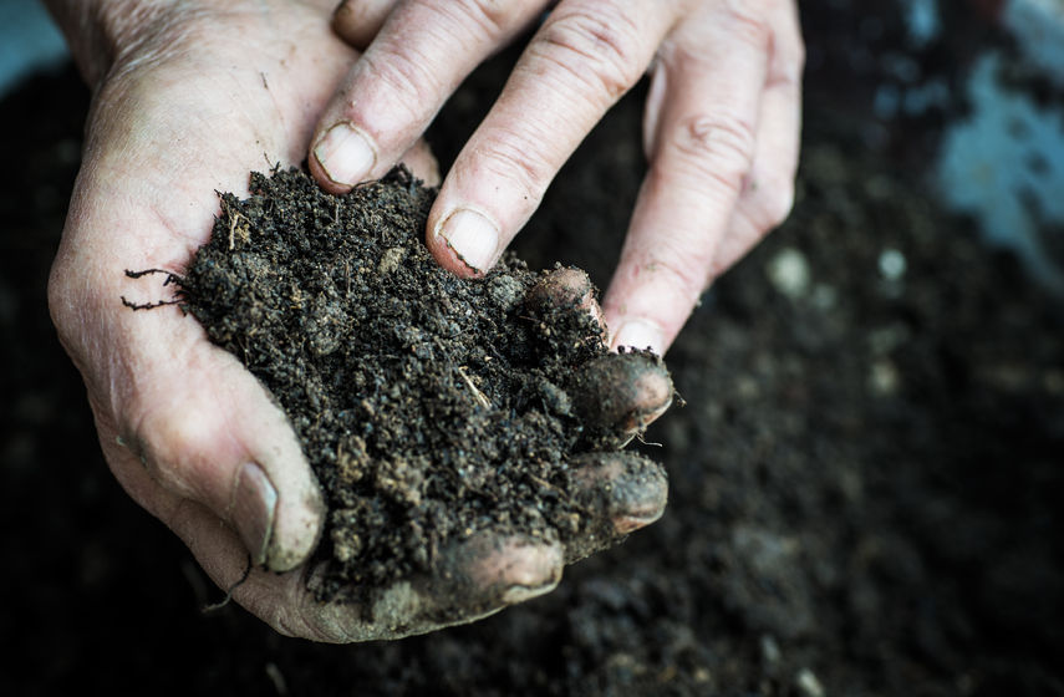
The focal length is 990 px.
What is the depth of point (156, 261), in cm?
19.3
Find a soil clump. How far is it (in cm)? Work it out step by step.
Pixel: (403, 370)
Endpoints: (224, 194), (571, 538)
Apparent size = √((571 − 224)² + (538 − 194)²) = 489 px
True size ≈ 9.5 cm
Depth = focal length × true size ÷ apparent size = 990 × 9.5 ÷ 489 = 19.2 cm
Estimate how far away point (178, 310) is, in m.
0.189
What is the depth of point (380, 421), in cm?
18.6
